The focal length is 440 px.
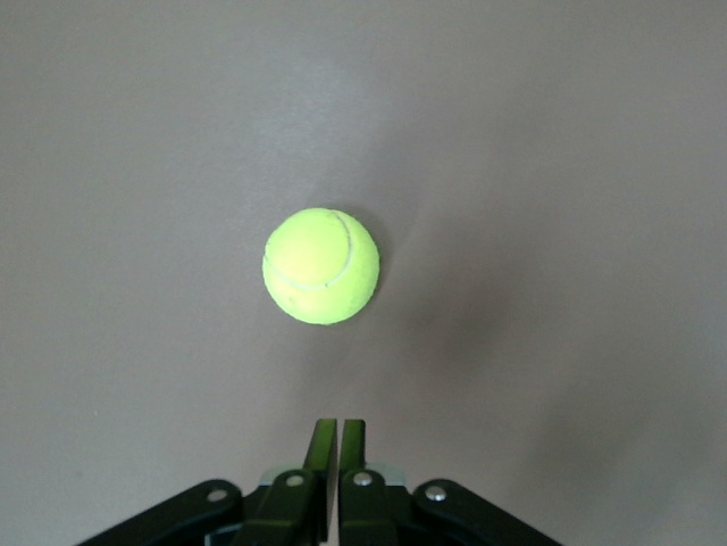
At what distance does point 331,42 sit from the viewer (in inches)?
10.15

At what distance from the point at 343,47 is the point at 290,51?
0.032 m

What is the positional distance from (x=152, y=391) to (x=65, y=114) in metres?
0.178

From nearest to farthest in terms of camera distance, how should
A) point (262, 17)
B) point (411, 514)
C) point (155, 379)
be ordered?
point (411, 514), point (262, 17), point (155, 379)

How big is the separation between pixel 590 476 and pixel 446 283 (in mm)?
167

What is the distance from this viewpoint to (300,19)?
0.838ft

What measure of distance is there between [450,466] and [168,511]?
0.233 meters

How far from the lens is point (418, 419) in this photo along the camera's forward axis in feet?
0.960

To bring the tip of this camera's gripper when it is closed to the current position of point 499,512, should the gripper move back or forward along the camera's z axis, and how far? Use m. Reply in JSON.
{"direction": "back", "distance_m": 0.062}

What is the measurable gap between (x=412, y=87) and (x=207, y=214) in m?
0.147

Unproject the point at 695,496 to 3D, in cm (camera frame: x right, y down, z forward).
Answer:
(22.6, 15.0, 30.1)

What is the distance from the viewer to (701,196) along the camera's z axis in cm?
27.4

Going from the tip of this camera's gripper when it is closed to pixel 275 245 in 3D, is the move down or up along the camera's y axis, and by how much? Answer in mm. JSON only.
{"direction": "up", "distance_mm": 79}

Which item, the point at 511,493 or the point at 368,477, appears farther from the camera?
the point at 511,493

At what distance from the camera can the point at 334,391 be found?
28.8cm

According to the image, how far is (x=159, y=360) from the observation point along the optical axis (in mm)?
283

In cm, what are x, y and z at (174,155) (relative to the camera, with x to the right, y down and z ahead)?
(-11.7, -7.4, 26.5)

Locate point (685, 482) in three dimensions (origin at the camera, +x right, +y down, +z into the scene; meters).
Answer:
(0.218, 0.140, 0.299)

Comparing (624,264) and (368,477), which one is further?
(624,264)

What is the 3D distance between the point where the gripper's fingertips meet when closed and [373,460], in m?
0.144

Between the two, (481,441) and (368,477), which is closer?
(368,477)

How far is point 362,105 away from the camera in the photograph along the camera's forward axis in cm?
26.4

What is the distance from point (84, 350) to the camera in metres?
0.280

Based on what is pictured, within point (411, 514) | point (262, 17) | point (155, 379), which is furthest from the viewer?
point (155, 379)

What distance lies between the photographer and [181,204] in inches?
10.60

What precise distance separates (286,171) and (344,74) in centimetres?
6.7

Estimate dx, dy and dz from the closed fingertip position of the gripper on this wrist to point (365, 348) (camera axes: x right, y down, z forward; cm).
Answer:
(0.9, -1.7, 12.1)
